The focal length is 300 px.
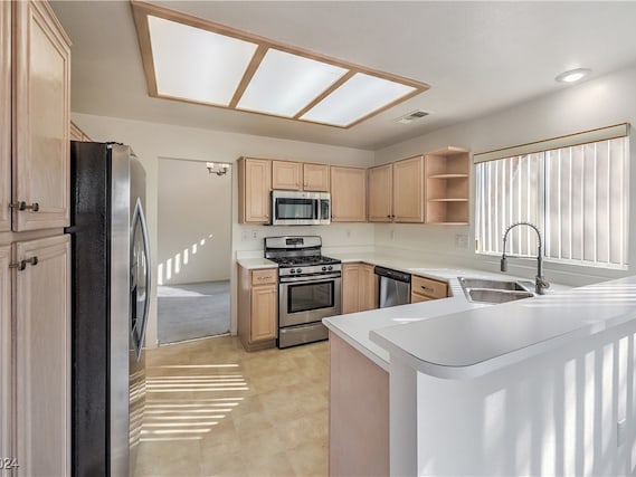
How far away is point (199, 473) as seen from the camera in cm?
171

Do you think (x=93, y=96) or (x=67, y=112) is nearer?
(x=67, y=112)

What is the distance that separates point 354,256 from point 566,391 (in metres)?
3.14

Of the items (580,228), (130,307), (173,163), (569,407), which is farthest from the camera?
(173,163)

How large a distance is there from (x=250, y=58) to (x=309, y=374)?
2.64 meters

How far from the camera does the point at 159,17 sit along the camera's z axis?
1.56 meters

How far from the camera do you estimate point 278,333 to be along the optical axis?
3.39m

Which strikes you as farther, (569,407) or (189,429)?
(189,429)

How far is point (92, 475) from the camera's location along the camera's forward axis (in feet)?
4.57

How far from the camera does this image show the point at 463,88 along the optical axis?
2501 mm

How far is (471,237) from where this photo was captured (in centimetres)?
331

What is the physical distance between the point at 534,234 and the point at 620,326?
154 centimetres

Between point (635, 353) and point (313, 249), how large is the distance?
3185 millimetres

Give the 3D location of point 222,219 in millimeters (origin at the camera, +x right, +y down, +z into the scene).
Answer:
(-2389, -474, 7505)

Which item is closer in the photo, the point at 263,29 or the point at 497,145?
the point at 263,29

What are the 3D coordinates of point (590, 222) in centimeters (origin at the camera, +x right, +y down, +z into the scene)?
(214, -12, 240)

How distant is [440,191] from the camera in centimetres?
362

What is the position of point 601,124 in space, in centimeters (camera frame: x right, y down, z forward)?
(212, -85, 229)

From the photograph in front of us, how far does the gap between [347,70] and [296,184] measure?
1828mm

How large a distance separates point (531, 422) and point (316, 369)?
2.08 m

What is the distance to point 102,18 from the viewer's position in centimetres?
160

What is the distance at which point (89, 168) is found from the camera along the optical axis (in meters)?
1.38

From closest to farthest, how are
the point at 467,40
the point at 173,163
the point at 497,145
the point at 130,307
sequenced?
the point at 130,307 < the point at 467,40 < the point at 497,145 < the point at 173,163
